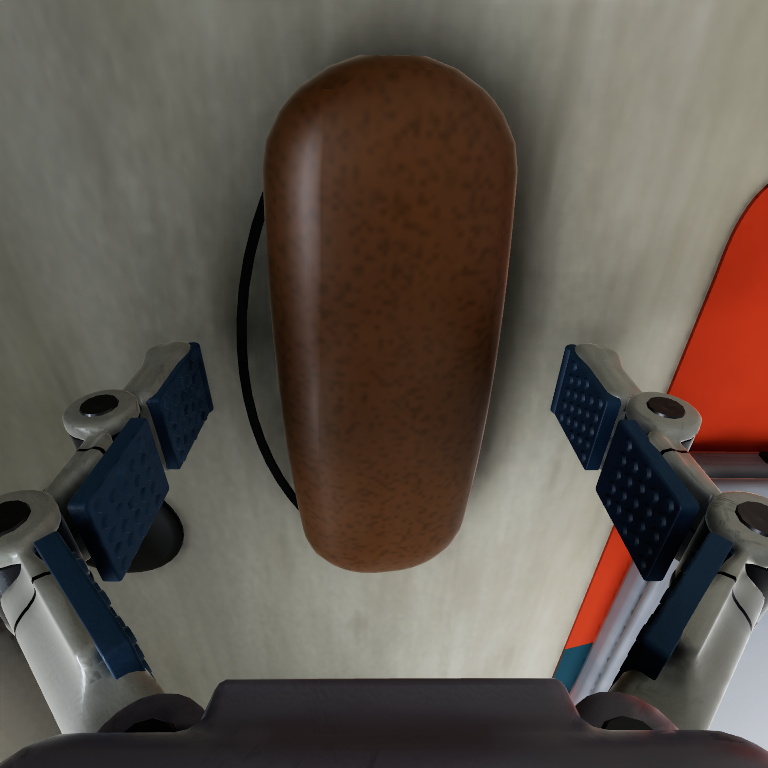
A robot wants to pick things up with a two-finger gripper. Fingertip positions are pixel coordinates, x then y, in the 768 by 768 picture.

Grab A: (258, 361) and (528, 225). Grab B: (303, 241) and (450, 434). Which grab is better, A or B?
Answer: A

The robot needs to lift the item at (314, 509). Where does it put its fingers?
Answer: [[254, 349], [517, 350]]

